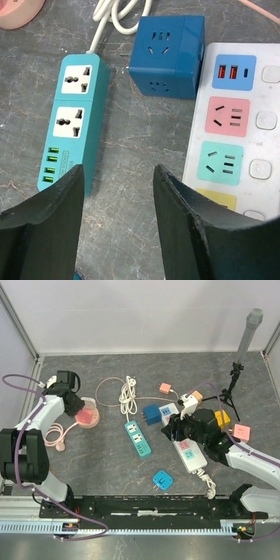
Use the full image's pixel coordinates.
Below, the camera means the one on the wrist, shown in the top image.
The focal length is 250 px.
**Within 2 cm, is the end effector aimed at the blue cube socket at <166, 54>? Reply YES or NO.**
NO

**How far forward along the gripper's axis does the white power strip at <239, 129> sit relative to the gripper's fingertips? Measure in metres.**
0.062 m

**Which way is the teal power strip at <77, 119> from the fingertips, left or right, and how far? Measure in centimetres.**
4.5 cm left

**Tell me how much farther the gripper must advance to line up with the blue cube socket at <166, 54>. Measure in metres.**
0.114 m

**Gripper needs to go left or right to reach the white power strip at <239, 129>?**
right

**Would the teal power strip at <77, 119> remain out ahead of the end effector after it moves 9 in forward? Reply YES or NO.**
NO

